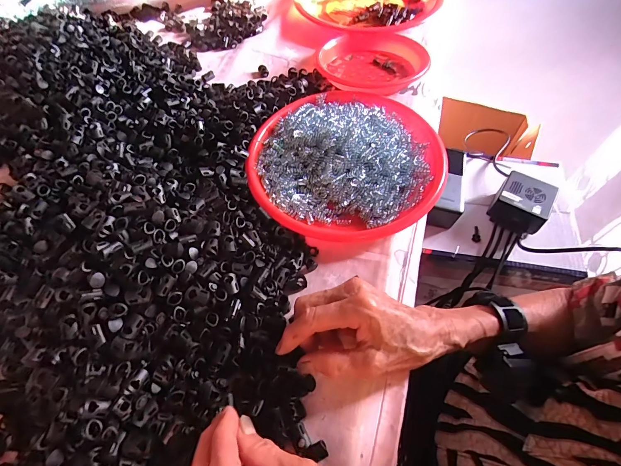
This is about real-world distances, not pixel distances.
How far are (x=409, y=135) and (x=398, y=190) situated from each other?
3.28 inches

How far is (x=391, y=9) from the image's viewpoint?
577mm

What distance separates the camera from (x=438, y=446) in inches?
14.66

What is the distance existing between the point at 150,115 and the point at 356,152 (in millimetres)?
285

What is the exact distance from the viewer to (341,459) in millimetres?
255

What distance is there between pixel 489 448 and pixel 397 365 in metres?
0.164

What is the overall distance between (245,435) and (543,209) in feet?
1.633

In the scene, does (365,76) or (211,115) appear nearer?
(211,115)

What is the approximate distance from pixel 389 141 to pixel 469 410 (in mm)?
323

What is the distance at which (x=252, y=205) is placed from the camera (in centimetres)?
36.6

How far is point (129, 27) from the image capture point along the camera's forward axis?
1.919 feet

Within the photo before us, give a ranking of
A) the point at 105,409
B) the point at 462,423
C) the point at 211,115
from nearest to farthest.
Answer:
the point at 105,409, the point at 462,423, the point at 211,115

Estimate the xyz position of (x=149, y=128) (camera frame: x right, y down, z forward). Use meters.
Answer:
(-0.207, -0.134, 0.424)

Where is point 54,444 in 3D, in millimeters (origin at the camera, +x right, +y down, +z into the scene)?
(-191, 158, 245)

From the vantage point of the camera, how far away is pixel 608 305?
31.3cm

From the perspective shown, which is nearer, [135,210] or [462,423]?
[135,210]

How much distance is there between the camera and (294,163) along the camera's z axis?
15.20 inches

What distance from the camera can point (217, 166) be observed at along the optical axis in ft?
1.241

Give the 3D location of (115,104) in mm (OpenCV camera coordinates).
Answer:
(-257, -169, 433)

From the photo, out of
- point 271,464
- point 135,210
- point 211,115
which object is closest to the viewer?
point 271,464

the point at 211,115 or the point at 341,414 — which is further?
the point at 211,115

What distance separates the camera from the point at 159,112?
1.423ft

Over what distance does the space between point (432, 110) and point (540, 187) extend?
0.694 feet
